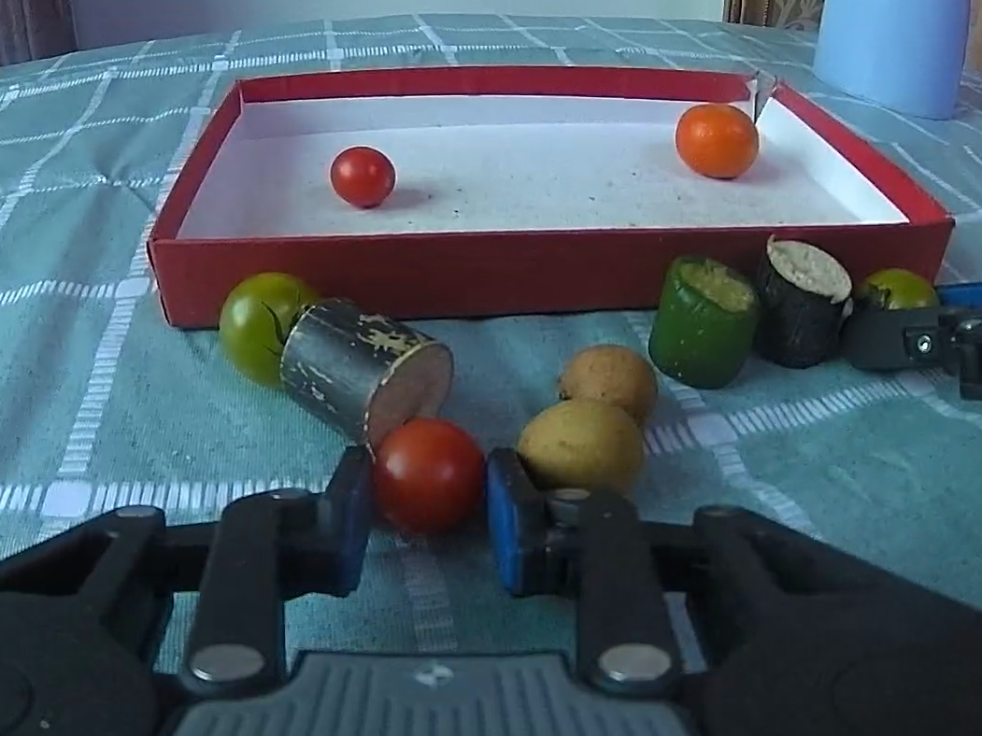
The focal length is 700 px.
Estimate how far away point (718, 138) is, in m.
0.316
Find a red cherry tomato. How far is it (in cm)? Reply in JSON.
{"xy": [426, 474], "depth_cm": 14.0}
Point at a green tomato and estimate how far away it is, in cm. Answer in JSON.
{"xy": [895, 290], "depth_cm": 19.9}
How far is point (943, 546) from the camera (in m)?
0.137
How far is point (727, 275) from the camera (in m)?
0.206
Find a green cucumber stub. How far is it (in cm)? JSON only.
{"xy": [702, 332], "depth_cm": 19.5}
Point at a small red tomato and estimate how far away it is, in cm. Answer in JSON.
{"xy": [362, 176], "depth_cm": 28.2}
